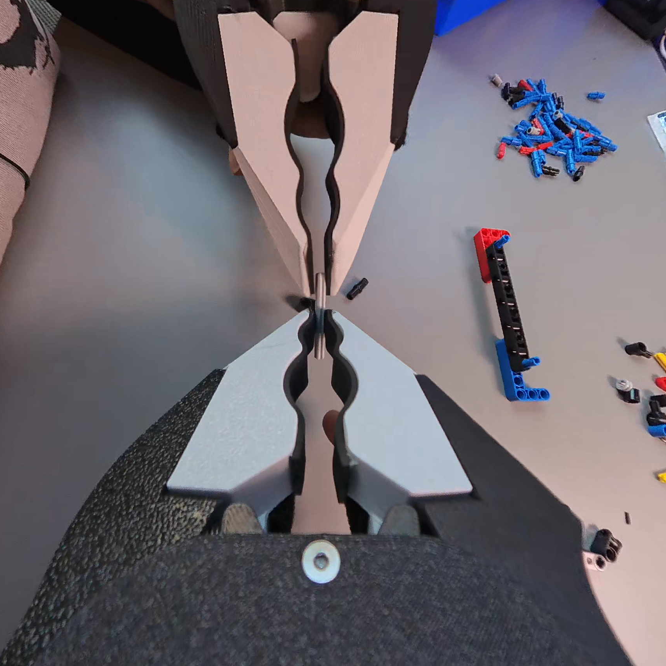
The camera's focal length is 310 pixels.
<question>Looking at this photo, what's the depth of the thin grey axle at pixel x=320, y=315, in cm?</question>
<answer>13.7 centimeters</answer>
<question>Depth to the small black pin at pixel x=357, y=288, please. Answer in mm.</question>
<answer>191 millimeters</answer>
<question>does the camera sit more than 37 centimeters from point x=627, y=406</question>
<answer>no</answer>
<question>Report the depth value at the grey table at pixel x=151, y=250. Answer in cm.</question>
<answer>17.6 centimeters</answer>
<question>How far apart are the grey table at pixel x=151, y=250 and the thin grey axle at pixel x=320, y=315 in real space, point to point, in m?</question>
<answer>0.112 meters</answer>
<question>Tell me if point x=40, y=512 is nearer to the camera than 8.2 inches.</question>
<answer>yes</answer>
